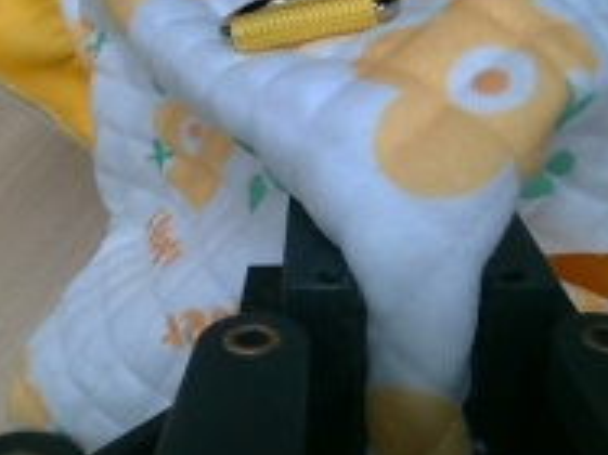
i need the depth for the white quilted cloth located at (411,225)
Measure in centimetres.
Roughly 7.7 centimetres.

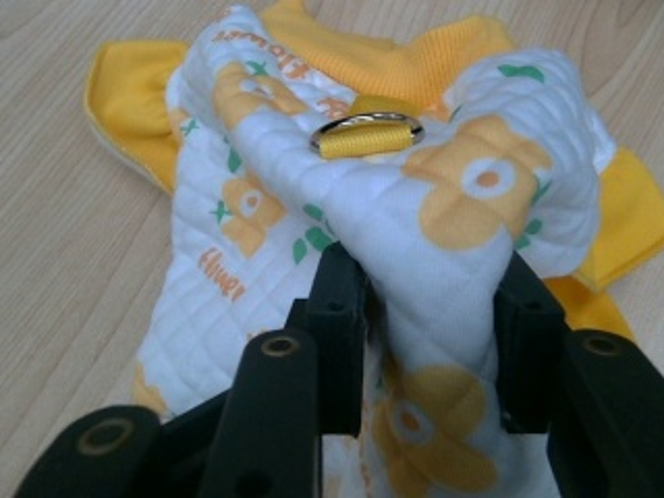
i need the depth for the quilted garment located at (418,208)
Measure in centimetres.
Roughly 8.6 centimetres.

